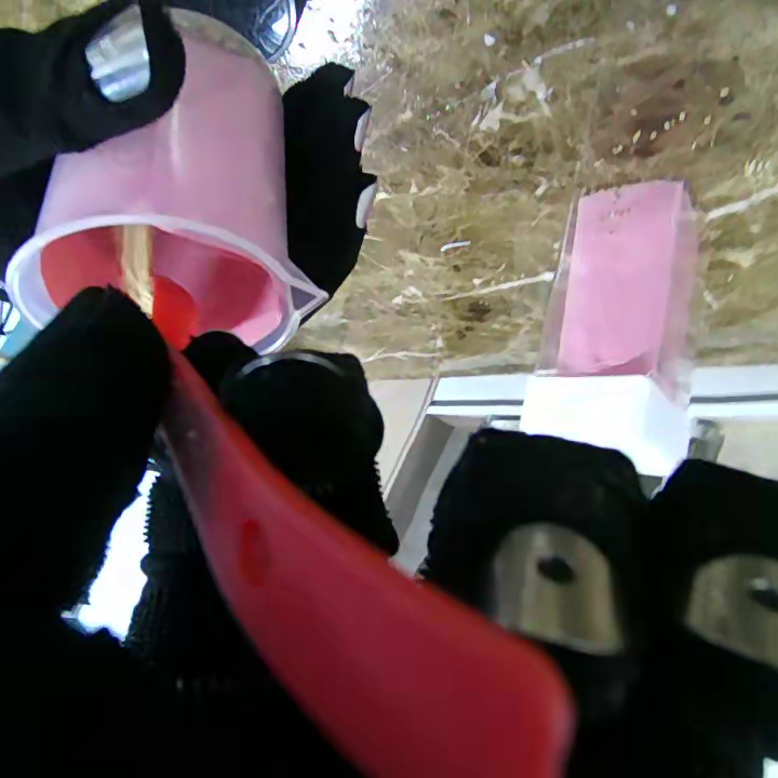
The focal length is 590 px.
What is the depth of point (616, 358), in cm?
26.2
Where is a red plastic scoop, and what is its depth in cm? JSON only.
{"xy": [428, 693], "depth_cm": 5.4}
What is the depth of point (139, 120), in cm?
11.9
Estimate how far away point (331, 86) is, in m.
0.165
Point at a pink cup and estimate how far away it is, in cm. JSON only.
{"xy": [184, 176], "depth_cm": 12.7}
